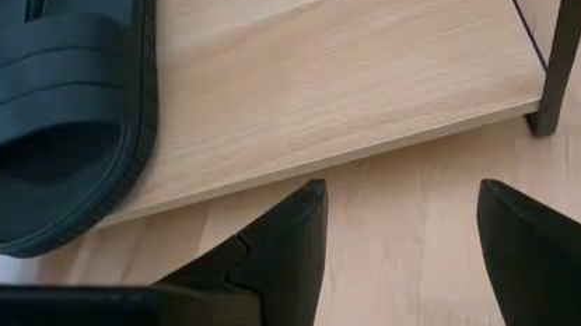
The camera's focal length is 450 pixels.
**Suppose the picture is drawn on a screen starting at its top row. Which shows up first, the pebbled footbed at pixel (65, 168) or the black slide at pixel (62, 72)?**
the black slide

**A card covers exactly one half of the image, right or left. Which half must it be if the pebbled footbed is showing?**
right

